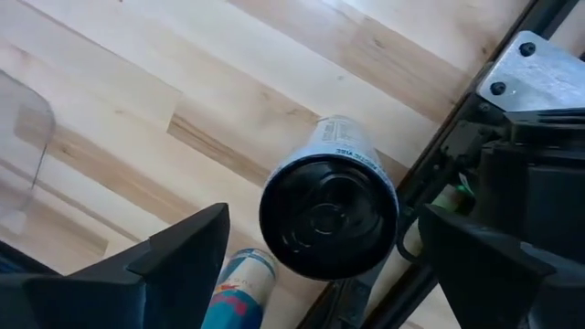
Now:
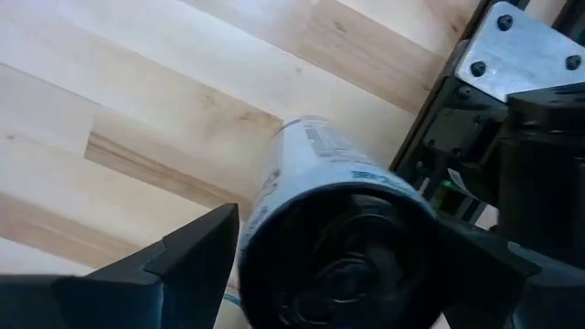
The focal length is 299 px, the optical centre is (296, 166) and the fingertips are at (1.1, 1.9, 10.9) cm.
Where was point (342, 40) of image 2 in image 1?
[380, 55]
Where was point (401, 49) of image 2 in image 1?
[433, 66]
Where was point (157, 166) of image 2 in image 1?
[219, 145]
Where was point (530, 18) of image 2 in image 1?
[552, 47]
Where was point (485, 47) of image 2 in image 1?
[507, 70]
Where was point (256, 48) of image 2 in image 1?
[307, 57]
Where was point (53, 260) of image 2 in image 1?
[140, 212]
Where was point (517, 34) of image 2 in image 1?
[539, 60]
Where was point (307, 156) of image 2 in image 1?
[316, 140]
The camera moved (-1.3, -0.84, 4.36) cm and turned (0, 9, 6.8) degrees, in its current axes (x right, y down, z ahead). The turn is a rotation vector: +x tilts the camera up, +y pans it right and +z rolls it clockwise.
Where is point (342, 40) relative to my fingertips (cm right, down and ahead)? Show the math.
Same point in image 1: (380, 55)
Lens distortion: small
With the camera's turn undone = (380, 55) rotated by (0, -9, -6.8) degrees = (318, 52)
Disparity in x = 318 - 342 = -24 px
Pixels from centre = 318 - 296 = 22 px
Depth = (focal length * move right - pixels from centre * move ahead) / disparity = (299 * (-1.3) - 22 * 4.36) / (-24) = (-388.7 - 95.92) / (-24) = -484.62 / (-24) = 20.2 cm
Right of the camera = (x - centre x) * depth / focal length = (342 - 296) * 20.2 / 299 = 3.1 cm
Down from the camera = (y - centre y) * depth / focal length = (40 - 166) * 20.2 / 299 = -8.5 cm
Offset = (right, down, depth) - fingertips = (3.1, -8.5, 20.2) - (1.1, 1.9, 10.9) = (2.0, -10.4, 9.3) cm
Between the fingers? no
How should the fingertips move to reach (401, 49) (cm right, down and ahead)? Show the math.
Same point in image 1: (433, 66)
Lens distortion: small
With the camera's turn undone = (433, 66) rotated by (0, -9, -6.8) degrees = (368, 59)
Disparity in x = 368 - 401 = -33 px
Pixels from centre = 368 - 296 = 72 px
Depth = (focal length * move right - pixels from centre * move ahead) / disparity = (299 * (-1.3) - 72 * 4.36) / (-33) = (-388.7 - 313.92) / (-33) = -702.62 / (-33) = 21.3 cm
Right of the camera = (x - centre x) * depth / focal length = (401 - 296) * 21.3 / 299 = 7.5 cm
Down from the camera = (y - centre y) * depth / focal length = (49 - 166) * 21.3 / 299 = -8.3 cm
Offset = (right, down, depth) - fingertips = (7.5, -8.3, 21.3) - (1.1, 1.9, 10.9) = (6.4, -10.2, 10.4) cm
Between the fingers? no
